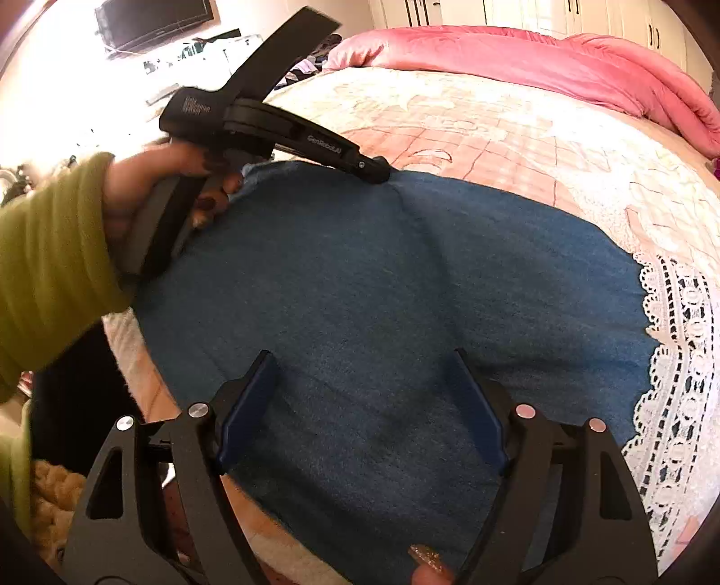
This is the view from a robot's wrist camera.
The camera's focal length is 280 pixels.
straight-line distance the spot at pixel (x=218, y=76) to the spot at pixel (x=582, y=415) (centimetres) = 178.7
estimated depth of the spot at pixel (x=478, y=67) (centimetres) = 52.3
camera depth of the spot at pixel (x=582, y=415) (centimetres) = 7.9
the spot at pixel (x=366, y=306) distance to camera (centimetres) = 12.9
